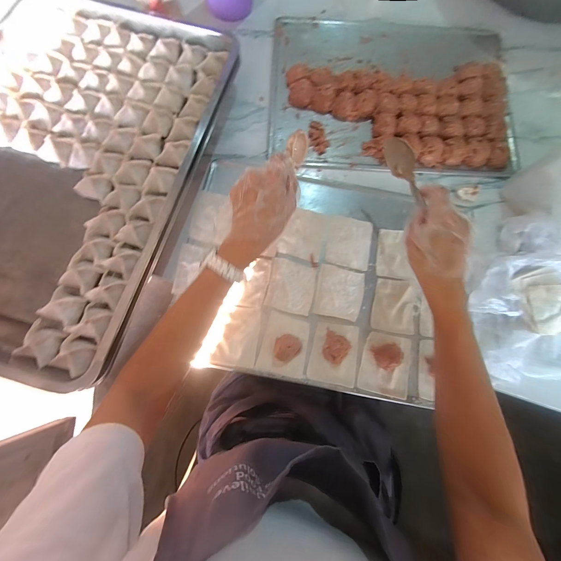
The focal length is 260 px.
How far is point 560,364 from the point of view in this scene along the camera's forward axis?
1.320 ft

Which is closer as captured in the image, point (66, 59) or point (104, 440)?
point (104, 440)

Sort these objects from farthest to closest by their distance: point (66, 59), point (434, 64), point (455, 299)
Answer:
1. point (434, 64)
2. point (66, 59)
3. point (455, 299)

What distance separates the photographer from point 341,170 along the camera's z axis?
460mm

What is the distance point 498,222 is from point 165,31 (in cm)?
66.1

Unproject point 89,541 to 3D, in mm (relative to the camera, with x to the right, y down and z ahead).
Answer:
(-121, 165, 166)

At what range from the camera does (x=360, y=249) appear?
1.404 ft

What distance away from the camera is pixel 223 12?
505 millimetres

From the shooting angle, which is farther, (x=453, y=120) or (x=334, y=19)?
(x=334, y=19)

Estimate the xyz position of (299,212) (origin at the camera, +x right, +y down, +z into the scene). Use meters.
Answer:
(0.032, -0.114, 0.442)

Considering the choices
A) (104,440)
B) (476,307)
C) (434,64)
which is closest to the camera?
(104,440)

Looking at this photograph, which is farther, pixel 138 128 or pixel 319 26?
pixel 319 26

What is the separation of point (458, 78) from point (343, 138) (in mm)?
248

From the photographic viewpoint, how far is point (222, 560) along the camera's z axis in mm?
178

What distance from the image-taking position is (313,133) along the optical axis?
46.9 cm

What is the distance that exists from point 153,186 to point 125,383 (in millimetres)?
271

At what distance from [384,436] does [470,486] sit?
22.6 cm

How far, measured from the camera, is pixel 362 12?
538mm

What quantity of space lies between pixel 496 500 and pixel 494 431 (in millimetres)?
59

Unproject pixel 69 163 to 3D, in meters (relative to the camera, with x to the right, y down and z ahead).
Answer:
(-0.328, -0.182, 0.407)

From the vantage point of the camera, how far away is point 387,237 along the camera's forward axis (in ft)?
1.41

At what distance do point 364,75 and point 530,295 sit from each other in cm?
45.7

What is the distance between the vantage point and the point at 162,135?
41.5cm
